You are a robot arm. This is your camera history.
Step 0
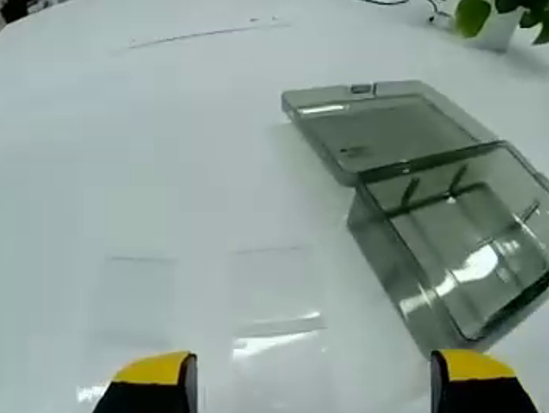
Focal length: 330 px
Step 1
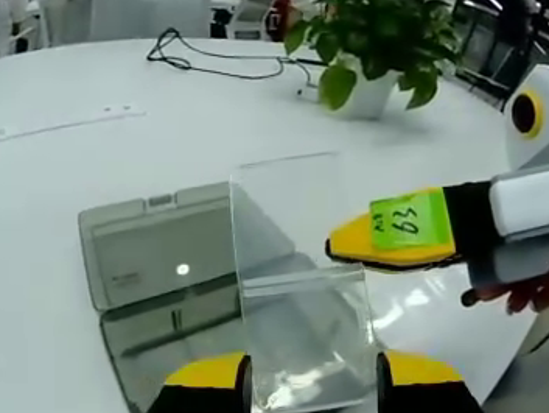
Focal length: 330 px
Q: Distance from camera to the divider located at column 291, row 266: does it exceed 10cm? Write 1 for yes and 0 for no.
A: 1
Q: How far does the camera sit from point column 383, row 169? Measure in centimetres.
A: Around 49.9cm.
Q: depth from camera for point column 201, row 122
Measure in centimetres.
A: It's 50.0cm away.
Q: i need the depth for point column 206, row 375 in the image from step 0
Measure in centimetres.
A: Its depth is about 15.4cm.
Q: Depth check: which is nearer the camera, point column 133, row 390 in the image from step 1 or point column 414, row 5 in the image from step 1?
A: Looks like point column 133, row 390 in the image from step 1.
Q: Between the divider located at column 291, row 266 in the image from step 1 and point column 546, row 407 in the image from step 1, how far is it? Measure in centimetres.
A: The distance is about 24.9cm.
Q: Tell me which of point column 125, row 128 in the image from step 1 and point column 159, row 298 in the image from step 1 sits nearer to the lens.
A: Point column 159, row 298 in the image from step 1, it seems.
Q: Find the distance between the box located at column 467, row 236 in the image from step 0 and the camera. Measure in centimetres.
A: I'd estimate 21.4cm.
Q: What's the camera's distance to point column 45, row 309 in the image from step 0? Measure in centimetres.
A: 16.8cm.
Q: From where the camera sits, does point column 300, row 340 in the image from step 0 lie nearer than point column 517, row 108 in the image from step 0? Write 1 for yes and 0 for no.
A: 1
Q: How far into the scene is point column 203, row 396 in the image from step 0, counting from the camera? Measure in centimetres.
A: 14.6cm, roughly.
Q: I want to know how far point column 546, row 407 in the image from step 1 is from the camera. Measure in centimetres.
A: The depth is 15.5cm.
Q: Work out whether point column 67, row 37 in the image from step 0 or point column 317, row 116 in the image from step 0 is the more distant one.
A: Farther: point column 67, row 37 in the image from step 0
